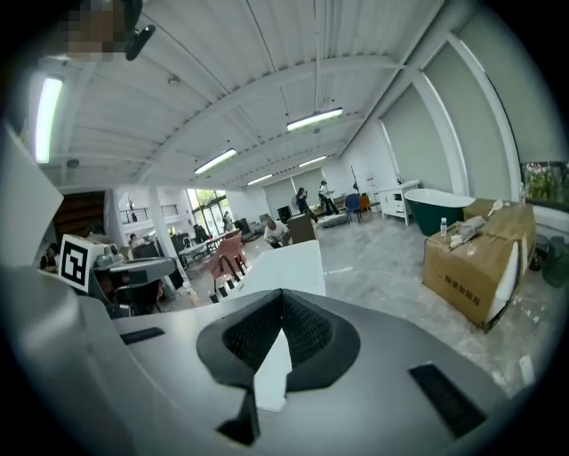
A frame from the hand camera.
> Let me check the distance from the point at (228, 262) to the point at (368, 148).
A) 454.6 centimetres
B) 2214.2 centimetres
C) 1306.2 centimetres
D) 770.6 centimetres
A) 454.6 centimetres
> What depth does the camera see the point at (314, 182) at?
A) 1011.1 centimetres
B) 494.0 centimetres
B) 494.0 centimetres
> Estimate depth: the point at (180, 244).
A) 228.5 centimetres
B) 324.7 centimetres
B) 324.7 centimetres
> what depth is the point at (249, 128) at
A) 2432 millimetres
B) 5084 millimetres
A) 2432 millimetres
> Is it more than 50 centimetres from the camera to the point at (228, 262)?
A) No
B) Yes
B) Yes
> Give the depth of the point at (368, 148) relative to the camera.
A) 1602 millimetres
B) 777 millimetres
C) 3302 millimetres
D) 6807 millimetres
C) 3302 millimetres
